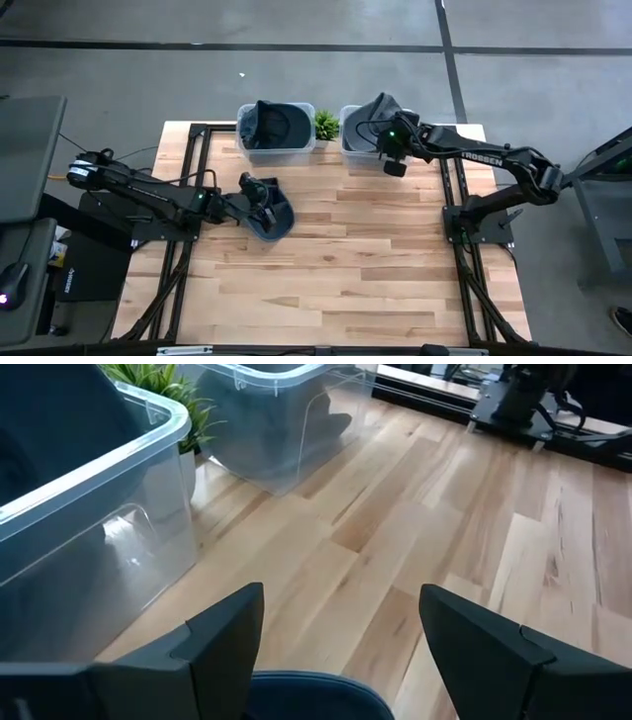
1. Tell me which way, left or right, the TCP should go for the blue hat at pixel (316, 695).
left
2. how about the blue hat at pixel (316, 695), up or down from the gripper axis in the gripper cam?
down
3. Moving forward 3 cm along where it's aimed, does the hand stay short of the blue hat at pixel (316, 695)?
Yes
